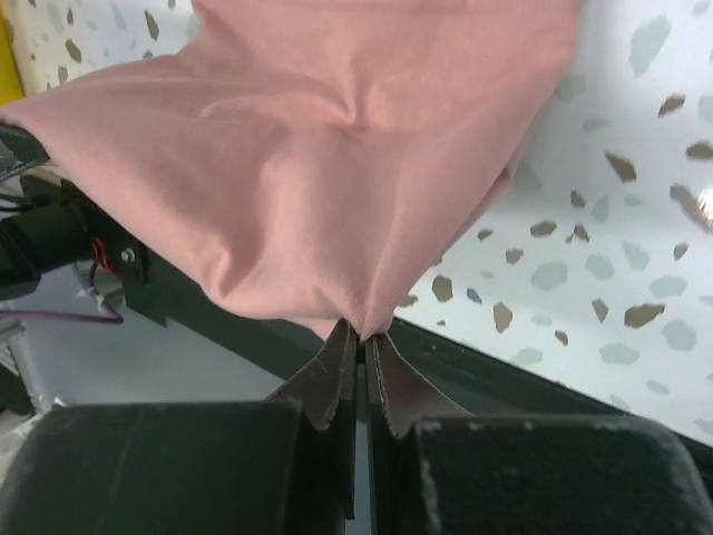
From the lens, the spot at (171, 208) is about nineteen centimetres away.
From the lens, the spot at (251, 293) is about seventeen centimetres away.
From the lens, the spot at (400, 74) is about twenty-two centimetres away.
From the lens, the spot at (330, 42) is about twenty-three centimetres away.
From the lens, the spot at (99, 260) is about forty-seven centimetres away.
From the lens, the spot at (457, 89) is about twenty-one centimetres away.
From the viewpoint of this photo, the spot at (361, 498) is ten centimetres away.
